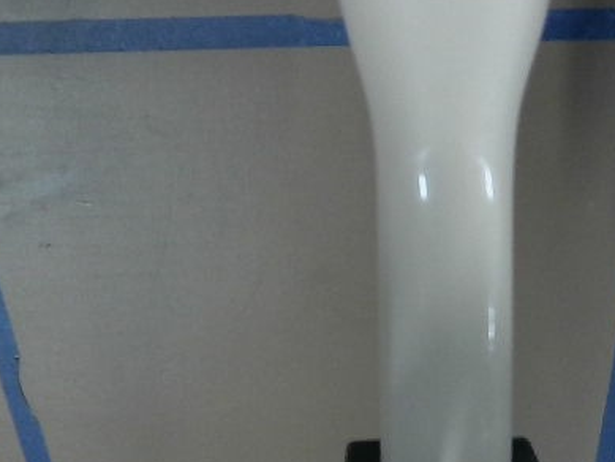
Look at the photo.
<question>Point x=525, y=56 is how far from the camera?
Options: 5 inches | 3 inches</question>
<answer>5 inches</answer>
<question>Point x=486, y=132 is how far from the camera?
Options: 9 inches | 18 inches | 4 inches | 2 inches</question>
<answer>4 inches</answer>
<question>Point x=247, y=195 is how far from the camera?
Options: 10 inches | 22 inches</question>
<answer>10 inches</answer>
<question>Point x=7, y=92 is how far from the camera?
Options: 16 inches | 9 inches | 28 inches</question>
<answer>9 inches</answer>
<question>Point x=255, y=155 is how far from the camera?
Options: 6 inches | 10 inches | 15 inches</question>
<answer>10 inches</answer>
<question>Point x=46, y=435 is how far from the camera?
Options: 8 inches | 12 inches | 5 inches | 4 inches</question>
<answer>12 inches</answer>
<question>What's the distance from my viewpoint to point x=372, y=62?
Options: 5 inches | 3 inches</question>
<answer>5 inches</answer>
